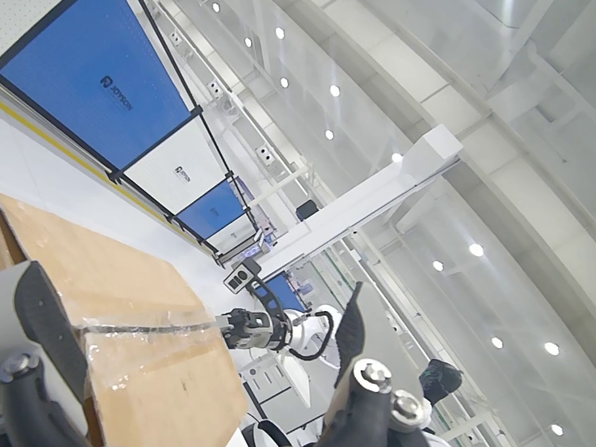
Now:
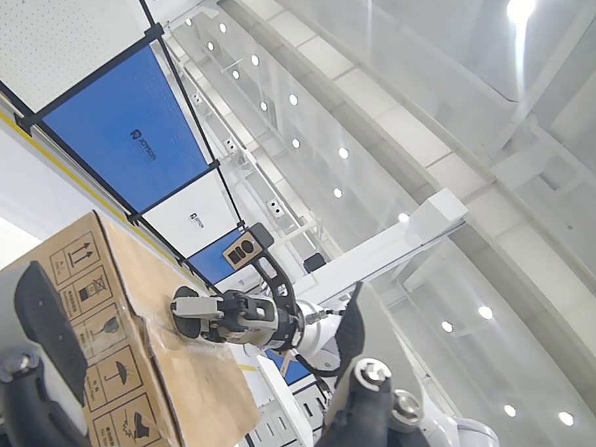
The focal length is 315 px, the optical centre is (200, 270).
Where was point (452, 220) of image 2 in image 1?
[446, 158]
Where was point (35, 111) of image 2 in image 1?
out of view
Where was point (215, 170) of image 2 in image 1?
[198, 117]
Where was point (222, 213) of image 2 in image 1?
[209, 165]
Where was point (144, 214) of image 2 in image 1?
[126, 171]
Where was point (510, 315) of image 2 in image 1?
[501, 251]
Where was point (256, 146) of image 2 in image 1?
[242, 88]
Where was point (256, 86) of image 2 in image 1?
[239, 19]
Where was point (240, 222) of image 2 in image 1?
[228, 173]
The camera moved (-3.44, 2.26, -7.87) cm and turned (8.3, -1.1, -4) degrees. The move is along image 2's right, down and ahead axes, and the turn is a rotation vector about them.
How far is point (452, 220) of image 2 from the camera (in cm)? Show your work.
In image 1: (446, 158)
Lens distortion: too large to triangulate
Estimated depth ≈ 433.4 cm
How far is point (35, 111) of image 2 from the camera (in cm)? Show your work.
In image 1: out of view, so can't triangulate
Estimated depth ≈ 207.9 cm
